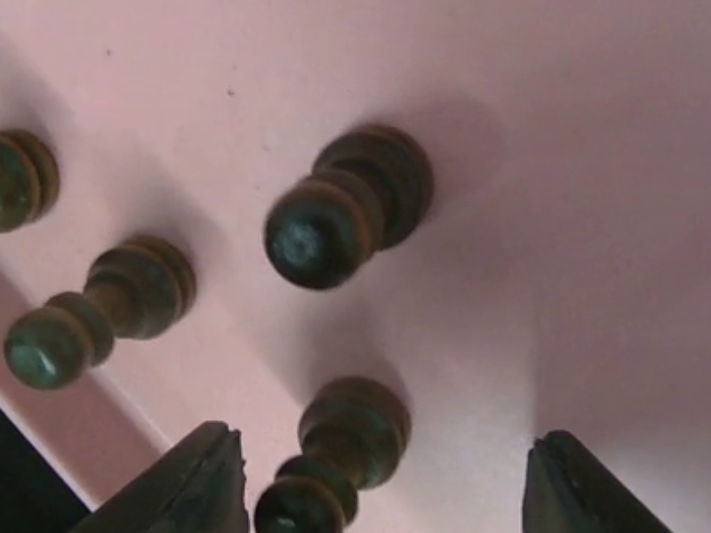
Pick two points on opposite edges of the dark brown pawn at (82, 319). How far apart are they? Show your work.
Actual size ≈ 2.8 cm
Opposite edges: (8, 360), (188, 262)
Size in pixels = √((188 - 8)² + (360 - 262)²) = 205 px
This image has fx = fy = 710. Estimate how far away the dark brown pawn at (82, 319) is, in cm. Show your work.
Distance = focal length · actual size / size in pixels = 710 · 2.8 / 205 = 9.7 cm
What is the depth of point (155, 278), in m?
0.103
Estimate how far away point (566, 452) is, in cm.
8.1
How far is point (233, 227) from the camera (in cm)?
10.4
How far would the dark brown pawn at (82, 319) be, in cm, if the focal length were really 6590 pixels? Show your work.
Distance = focal length · actual size / size in pixels = 6590 · 2.8 / 205 = 90.0 cm
